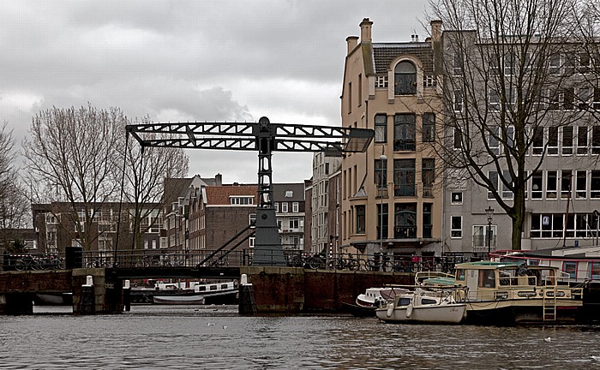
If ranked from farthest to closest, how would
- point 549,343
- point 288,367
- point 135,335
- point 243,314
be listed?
point 243,314, point 135,335, point 549,343, point 288,367

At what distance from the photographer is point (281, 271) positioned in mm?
50094

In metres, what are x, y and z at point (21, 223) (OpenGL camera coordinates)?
(-17.79, -2.49, -70.88)

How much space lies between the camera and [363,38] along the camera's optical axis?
69688 millimetres

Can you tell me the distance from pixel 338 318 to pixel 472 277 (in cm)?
821

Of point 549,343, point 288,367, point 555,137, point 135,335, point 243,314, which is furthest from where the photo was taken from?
point 555,137

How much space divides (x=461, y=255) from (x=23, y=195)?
28.1 metres

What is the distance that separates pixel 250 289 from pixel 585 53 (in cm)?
1964

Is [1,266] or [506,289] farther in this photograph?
[1,266]

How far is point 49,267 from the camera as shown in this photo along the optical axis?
2170 inches

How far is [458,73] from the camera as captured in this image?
4750cm

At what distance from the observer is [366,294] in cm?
4956

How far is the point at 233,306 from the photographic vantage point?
77.5 meters

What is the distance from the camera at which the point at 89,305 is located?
51469 mm

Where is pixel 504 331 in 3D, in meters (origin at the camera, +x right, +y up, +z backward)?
(6.51, -4.68, -35.38)

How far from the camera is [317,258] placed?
51219mm

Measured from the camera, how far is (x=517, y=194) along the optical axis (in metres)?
45.2

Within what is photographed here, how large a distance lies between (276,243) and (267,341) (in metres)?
18.8

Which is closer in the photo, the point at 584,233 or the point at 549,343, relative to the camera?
the point at 549,343

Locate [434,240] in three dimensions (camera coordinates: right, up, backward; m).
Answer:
(8.06, -3.32, -66.81)

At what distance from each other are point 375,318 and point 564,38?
46.9 ft

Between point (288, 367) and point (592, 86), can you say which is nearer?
point (288, 367)

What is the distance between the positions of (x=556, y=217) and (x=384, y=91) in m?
12.8
